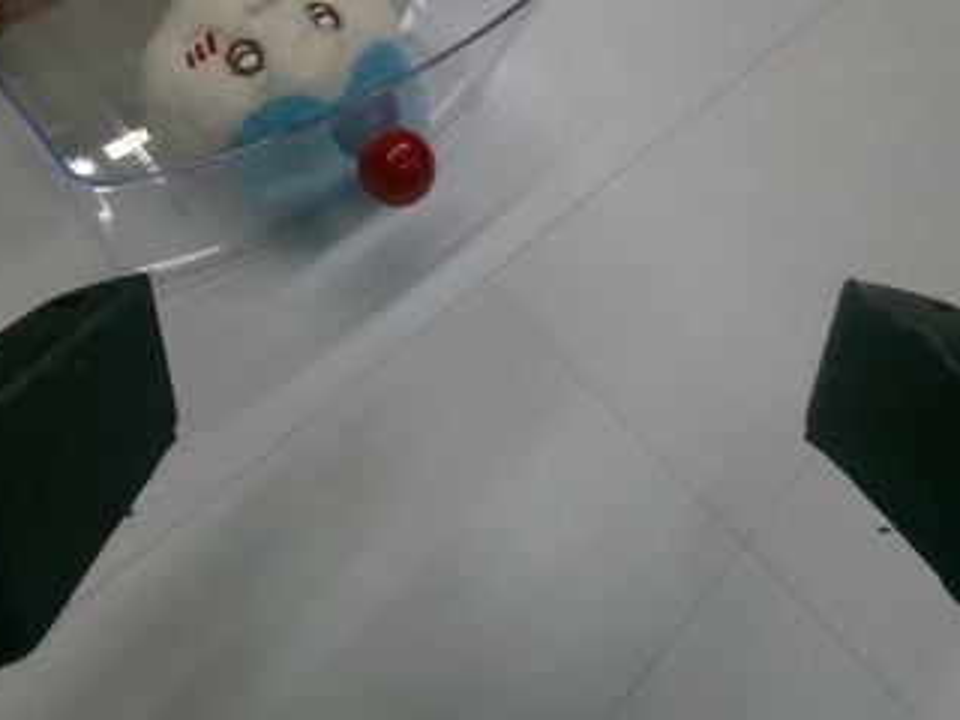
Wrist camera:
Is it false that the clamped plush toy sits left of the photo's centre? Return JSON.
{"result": "no"}

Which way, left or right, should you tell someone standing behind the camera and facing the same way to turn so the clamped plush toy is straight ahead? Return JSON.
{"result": "left"}

